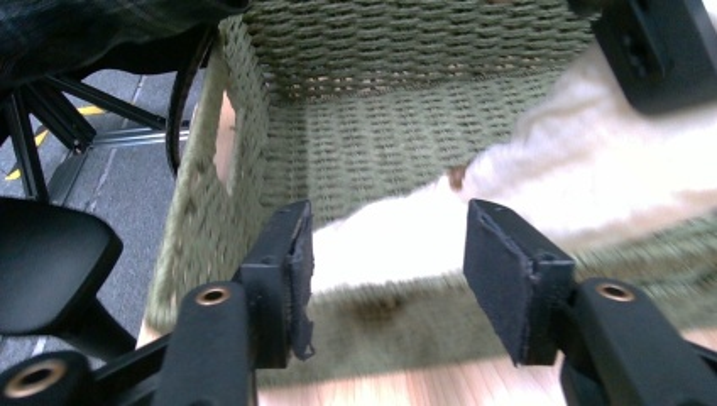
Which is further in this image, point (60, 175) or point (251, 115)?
point (60, 175)

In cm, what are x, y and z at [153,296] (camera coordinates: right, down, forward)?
(-7.6, 3.5, 13.6)

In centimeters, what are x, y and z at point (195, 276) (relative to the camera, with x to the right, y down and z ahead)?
(-7.4, 3.3, 16.8)

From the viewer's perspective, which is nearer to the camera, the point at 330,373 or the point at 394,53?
the point at 330,373

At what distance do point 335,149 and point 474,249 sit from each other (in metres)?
0.247

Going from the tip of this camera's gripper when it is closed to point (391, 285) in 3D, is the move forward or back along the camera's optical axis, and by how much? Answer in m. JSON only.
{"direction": "forward", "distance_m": 0.028}

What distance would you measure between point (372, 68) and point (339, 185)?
12.4 centimetres

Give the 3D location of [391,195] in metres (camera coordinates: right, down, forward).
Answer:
(0.028, -0.007, 0.297)

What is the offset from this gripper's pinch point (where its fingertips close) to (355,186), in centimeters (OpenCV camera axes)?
(-1.0, -2.2, 19.3)

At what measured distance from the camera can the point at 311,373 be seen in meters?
0.206

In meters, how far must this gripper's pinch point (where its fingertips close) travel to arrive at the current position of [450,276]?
0.044

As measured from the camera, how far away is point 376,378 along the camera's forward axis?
0.220 m

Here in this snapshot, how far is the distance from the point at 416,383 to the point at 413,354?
0.033m

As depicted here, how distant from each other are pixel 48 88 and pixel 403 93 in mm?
1346

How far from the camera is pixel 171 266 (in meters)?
0.148

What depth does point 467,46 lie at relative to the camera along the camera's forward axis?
0.342m

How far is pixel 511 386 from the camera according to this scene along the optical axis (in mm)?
213

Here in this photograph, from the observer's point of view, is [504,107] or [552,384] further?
[504,107]

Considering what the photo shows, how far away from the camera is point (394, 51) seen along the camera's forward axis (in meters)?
0.339

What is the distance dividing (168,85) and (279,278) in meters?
1.667

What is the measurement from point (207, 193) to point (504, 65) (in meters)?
0.307

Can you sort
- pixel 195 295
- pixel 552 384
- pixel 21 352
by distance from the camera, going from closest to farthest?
pixel 195 295, pixel 552 384, pixel 21 352

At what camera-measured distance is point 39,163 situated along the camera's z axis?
1.159m

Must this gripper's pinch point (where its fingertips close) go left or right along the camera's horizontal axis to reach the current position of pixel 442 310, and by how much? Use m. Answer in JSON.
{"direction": "right", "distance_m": 0.027}

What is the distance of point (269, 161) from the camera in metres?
0.326

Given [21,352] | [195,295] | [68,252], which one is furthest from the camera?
[21,352]

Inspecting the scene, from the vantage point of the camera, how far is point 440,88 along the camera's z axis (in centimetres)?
36.1
